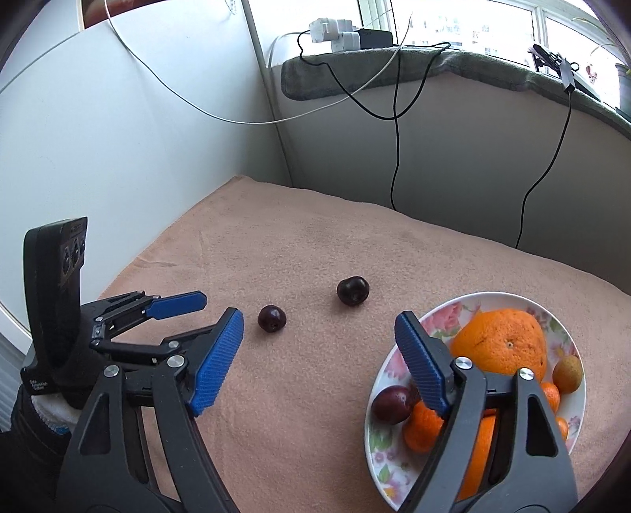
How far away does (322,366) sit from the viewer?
0.177 meters

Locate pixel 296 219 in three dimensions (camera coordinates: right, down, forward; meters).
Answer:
(-0.026, -0.038, 0.311)

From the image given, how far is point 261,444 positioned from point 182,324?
0.503ft

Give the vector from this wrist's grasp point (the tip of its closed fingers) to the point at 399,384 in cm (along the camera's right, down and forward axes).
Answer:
(5.2, 5.2, 0.5)

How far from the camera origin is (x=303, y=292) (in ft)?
0.754

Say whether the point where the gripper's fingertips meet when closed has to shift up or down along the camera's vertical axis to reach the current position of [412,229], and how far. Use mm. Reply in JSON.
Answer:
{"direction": "up", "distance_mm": 59}

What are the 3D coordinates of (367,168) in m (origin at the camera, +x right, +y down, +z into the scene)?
(0.093, -0.147, 0.422)

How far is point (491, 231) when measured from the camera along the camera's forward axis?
340 millimetres

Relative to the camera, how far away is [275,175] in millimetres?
534

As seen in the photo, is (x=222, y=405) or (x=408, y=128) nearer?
(x=222, y=405)

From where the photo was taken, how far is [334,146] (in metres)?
0.433

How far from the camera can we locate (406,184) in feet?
1.288

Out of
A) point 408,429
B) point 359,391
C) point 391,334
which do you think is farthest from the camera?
point 391,334

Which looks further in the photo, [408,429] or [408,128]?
[408,128]

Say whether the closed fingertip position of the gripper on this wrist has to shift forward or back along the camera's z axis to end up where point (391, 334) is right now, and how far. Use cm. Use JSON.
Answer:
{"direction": "forward", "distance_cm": 5.4}

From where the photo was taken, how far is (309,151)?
0.481m

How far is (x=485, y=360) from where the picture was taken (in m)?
0.100

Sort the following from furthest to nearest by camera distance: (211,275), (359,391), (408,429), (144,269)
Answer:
(144,269) → (211,275) → (359,391) → (408,429)

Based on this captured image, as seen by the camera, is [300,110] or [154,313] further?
[300,110]

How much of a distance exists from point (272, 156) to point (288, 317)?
40.5 centimetres

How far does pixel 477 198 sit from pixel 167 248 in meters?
0.497

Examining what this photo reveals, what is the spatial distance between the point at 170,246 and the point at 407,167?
401mm

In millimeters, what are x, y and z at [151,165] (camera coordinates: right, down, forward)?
(-255, -128, 293)

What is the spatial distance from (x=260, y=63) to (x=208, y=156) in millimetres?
226

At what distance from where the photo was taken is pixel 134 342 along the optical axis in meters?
0.213

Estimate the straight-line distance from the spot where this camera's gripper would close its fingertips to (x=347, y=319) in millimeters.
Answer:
81

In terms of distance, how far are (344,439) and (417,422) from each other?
60 millimetres
